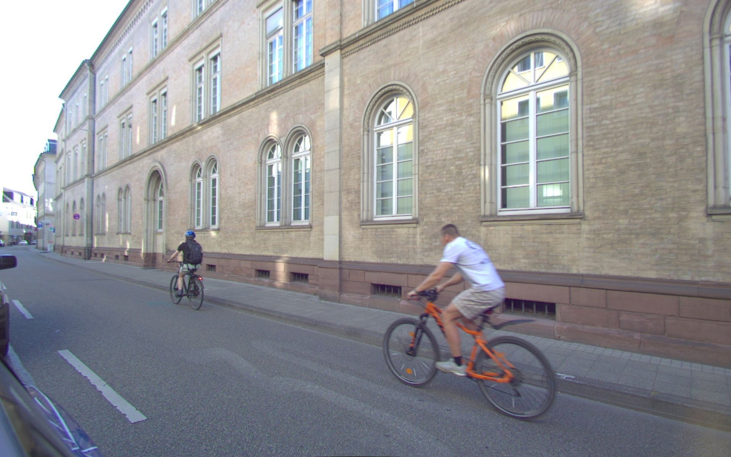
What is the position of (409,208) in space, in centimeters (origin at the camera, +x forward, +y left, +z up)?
(836, -110, 39)

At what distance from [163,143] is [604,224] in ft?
58.8

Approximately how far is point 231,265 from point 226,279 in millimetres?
505

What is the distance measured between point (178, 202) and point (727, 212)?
56.5 ft

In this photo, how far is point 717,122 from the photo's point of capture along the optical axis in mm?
4487

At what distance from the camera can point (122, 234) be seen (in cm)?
2226

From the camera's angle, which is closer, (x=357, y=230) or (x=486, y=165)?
(x=486, y=165)

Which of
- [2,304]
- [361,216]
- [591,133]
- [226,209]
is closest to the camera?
[2,304]

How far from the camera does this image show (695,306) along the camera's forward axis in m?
4.52

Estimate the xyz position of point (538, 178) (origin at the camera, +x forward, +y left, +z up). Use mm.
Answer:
(6091, -2856, 768)

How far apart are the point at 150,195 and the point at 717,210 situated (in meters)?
21.3

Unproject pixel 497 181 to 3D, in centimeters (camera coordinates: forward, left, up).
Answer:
(643, -232, 75)

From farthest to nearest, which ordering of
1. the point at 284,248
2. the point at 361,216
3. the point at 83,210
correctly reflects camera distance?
the point at 83,210 → the point at 284,248 → the point at 361,216

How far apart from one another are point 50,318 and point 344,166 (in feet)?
21.2

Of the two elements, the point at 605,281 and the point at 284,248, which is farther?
the point at 284,248

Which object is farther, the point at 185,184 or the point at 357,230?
the point at 185,184

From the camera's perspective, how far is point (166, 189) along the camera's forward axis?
57.1 ft

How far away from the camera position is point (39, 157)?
52.7 m

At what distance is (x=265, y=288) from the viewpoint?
1124 centimetres

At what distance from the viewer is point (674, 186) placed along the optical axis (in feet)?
15.5

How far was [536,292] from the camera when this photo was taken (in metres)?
5.81

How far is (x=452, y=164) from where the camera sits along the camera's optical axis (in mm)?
6890

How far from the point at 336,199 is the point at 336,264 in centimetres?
148
